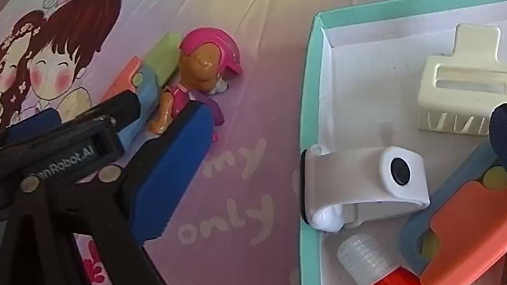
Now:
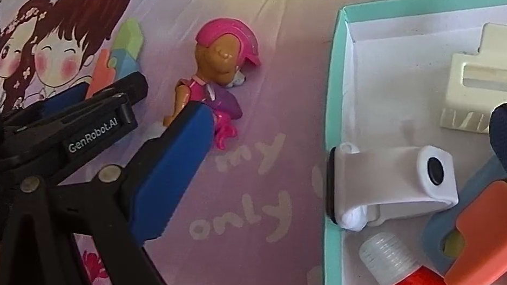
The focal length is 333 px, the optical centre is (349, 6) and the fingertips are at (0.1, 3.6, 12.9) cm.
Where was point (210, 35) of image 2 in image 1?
[192, 44]
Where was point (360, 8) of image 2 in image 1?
[336, 14]
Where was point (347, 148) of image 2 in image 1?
[317, 150]
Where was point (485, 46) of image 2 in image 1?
[459, 47]
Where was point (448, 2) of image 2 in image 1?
[424, 4]
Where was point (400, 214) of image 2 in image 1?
[376, 215]
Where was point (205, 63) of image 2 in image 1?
[187, 72]
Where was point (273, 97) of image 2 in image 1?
[255, 104]
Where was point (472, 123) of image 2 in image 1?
[448, 124]
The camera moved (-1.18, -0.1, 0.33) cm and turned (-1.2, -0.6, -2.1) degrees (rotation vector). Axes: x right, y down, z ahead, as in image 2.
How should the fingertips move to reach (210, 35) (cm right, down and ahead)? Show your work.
In image 1: (192, 44)
Lens distortion: too large to triangulate
Estimated depth ≈ 17.7 cm
Right of the camera ≈ -7.8 cm
Down from the camera ≈ 1.6 cm
Offset = (right, down, depth) - fingertips = (-7.8, 1.6, 17.7) - (0.1, 3.6, 12.9) = (-7.9, -2.0, 4.8) cm
Between the fingers? no
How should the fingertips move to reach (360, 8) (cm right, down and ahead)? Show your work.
In image 1: (336, 14)
Lens distortion: small
Without the rotation = (336, 14) rotated by (1.2, 0.6, 2.1) degrees = (339, 7)
Parallax in x = 339 - 360 = -21 px
Pixels from centre = 339 - 349 = -10 px
Depth = (focal length * move right - pixels from centre * move ahead) / parallax = (333 * (-1.18) - (-10) * 0.33) / (-21) = (-392.94 - (-3.3)) / (-21) = -389.64 / (-21) = 18.6 cm
Right of the camera = (x - centre x) * depth / focal length = (360 - 349) * 18.6 / 333 = 0.6 cm
Down from the camera = (y - centre y) * depth / focal length = (8 - 6) * 18.6 / 333 = 0.1 cm
Offset = (right, down, depth) - fingertips = (0.6, 0.1, 18.6) - (0.1, 3.6, 12.9) = (0.5, -3.5, 5.7) cm
Between the fingers? no
